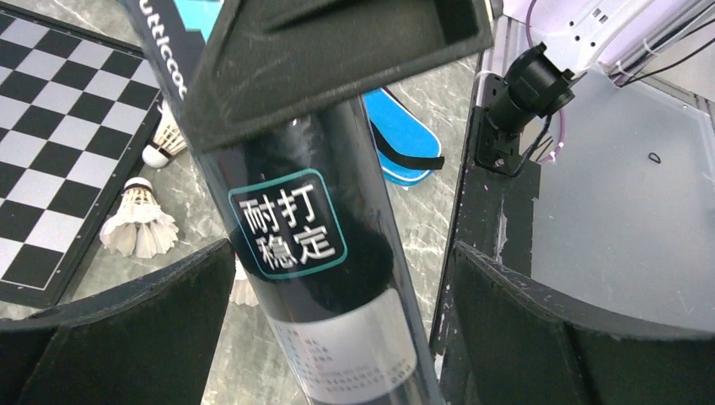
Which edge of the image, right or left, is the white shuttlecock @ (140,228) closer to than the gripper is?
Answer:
left
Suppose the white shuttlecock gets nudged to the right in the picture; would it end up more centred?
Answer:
yes
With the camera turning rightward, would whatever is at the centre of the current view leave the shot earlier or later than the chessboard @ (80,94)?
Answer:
later
